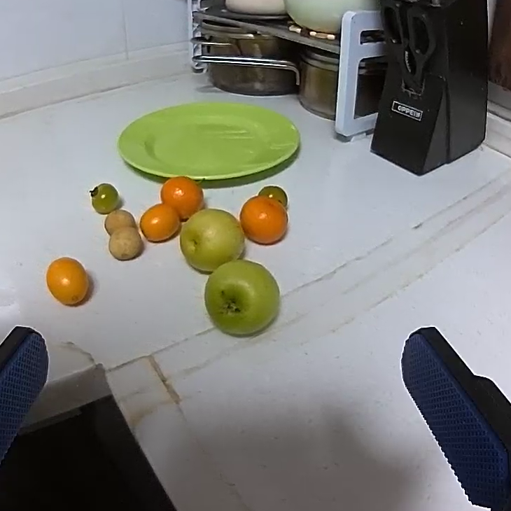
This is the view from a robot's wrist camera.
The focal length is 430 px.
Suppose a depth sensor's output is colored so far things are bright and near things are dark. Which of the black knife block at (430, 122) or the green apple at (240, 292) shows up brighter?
the black knife block
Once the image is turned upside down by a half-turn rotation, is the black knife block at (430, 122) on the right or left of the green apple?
left
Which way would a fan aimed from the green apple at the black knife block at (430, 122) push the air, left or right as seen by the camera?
right
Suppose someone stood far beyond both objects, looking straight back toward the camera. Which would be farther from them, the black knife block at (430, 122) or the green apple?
the green apple
